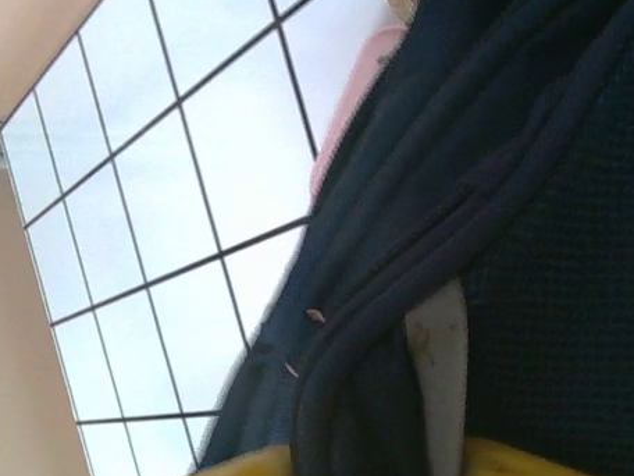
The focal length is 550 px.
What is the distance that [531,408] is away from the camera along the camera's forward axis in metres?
0.078

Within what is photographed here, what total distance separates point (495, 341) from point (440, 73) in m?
0.045

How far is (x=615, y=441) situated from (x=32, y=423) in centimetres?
61.5

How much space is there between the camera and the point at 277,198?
1.007ft

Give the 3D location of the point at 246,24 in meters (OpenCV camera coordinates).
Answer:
(-0.037, -0.115, 0.306)

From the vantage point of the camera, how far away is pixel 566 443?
0.077 meters

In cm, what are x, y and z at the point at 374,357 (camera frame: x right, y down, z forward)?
(0.8, 1.6, 7.5)

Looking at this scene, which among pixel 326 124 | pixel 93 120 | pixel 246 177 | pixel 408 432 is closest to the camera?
pixel 408 432

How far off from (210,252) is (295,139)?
106 millimetres

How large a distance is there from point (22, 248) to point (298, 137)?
44.3cm

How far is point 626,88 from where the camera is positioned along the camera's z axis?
0.254 feet

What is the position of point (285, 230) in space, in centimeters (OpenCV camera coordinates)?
(-1.7, -0.4, 30.6)

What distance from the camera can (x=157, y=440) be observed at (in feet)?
1.454

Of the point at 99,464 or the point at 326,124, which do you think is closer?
the point at 326,124

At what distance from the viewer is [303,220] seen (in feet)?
0.970

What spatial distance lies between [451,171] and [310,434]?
0.142 ft

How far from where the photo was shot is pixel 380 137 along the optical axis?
0.291 ft

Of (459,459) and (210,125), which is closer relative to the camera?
(459,459)

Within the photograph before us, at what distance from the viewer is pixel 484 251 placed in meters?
0.076

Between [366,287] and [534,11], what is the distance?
0.162 feet

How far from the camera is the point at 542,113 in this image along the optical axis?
8.0cm

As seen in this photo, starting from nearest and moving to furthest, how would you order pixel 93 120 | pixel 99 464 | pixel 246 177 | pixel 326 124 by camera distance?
pixel 326 124 < pixel 246 177 < pixel 93 120 < pixel 99 464

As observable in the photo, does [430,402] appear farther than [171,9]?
No
